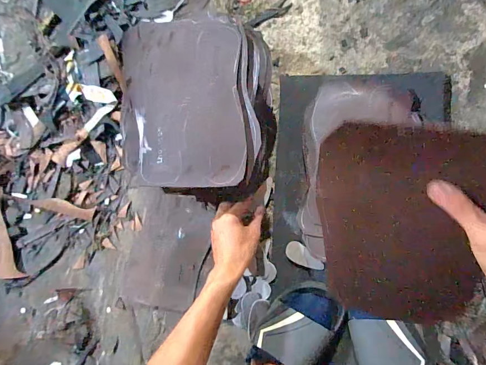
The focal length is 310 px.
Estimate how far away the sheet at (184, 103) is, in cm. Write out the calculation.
Endpoints: (184, 20), (184, 187)
True size ≈ 26.6 cm
Size in the image = 187 - 20 = 167 px
Distance from the camera = focal length × true size / size in the image = 310 × 26.6 / 167 = 49.4 cm
